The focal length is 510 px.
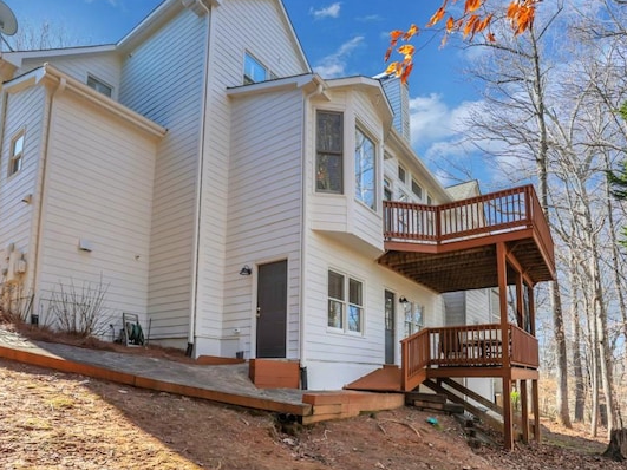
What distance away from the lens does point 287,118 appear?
33.9 ft

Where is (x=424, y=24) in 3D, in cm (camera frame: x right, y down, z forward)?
(87, -166, 409)

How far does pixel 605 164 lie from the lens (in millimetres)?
19666

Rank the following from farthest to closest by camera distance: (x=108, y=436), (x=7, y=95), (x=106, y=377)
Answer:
(x=7, y=95)
(x=106, y=377)
(x=108, y=436)

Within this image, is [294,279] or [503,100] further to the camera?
[503,100]

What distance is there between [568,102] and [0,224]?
18753 mm

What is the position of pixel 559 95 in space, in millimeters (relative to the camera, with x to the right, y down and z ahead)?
(8898, -5072, 19053)

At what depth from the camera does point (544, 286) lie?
92.2 feet

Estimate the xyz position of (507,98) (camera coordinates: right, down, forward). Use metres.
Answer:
(7.25, -5.11, 19.61)

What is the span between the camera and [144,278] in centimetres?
1089

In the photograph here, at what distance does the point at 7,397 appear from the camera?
4.21 m

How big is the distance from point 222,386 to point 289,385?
199 cm

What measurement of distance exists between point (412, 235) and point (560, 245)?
14695 millimetres

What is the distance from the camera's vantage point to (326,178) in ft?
33.5

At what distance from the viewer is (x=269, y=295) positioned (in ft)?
31.9

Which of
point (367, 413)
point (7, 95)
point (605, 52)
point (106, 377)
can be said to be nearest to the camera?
point (106, 377)

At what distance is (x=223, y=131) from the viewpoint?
11.1 m

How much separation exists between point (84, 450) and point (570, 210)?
1826 centimetres

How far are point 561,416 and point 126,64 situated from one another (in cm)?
1886

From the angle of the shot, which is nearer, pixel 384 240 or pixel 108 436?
pixel 108 436

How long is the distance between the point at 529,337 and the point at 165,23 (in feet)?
37.7

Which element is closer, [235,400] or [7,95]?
[235,400]

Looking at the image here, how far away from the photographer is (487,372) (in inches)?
393
